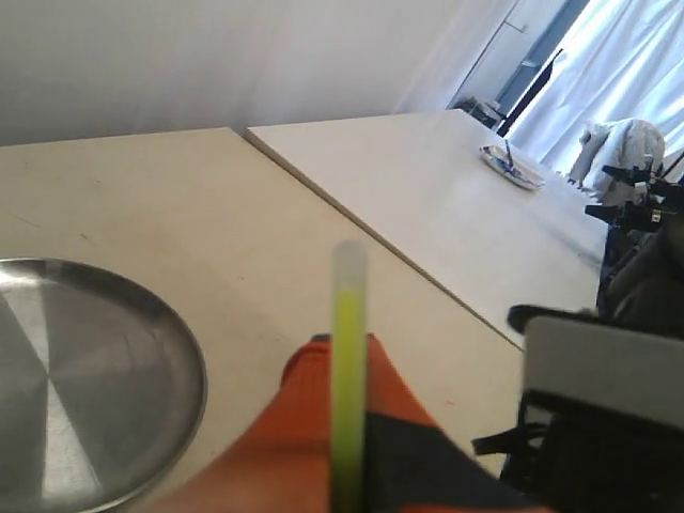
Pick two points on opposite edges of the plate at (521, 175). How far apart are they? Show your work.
Physical span ≈ 21.9 cm
Opposite edges: (481, 147), (540, 187)
Apparent span = √((540 − 481)² + (187 − 147)²) = 71 px
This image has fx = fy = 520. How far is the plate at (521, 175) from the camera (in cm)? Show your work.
Distance = focal length × physical span ÷ apparent span = 520 × 21.9 ÷ 71 = 160.4 cm
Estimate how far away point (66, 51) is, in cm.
69.6
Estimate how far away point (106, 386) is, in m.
0.427
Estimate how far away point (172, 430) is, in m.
0.426
